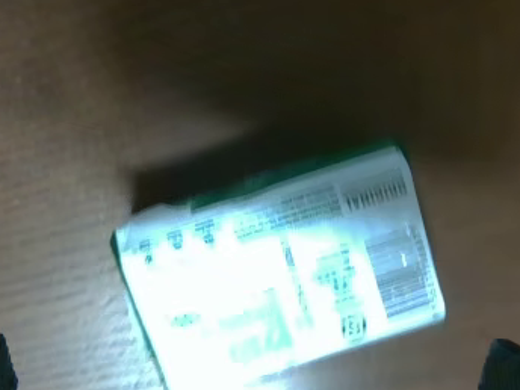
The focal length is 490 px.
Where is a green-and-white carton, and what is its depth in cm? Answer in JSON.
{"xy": [278, 269], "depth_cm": 13.9}
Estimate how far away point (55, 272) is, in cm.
16.8
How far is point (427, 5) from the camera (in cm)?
15.6
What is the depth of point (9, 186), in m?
0.163
